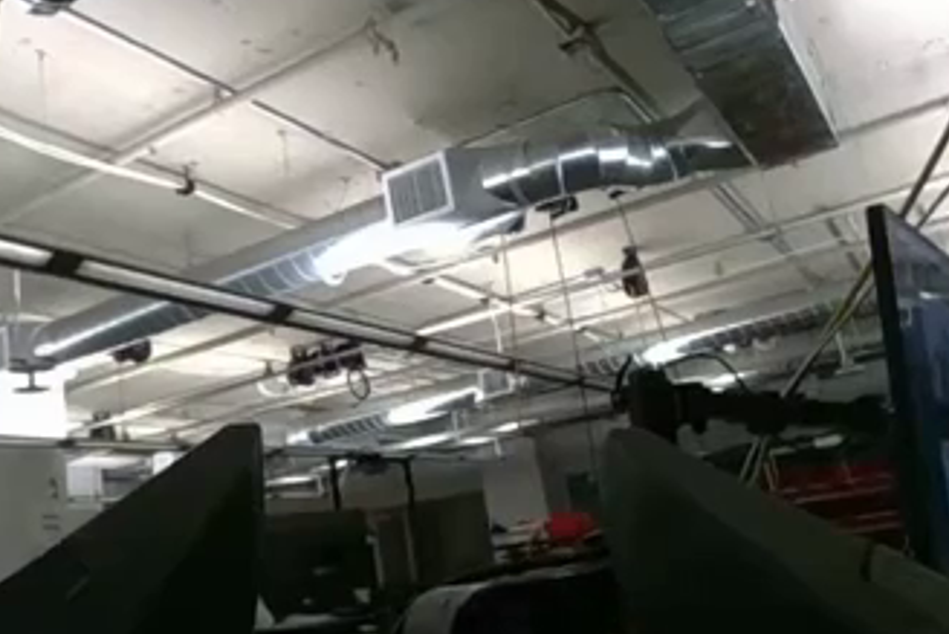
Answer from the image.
The approach-axis offset between the TCP and the ceiling at (429, 612) is 0.261 metres.
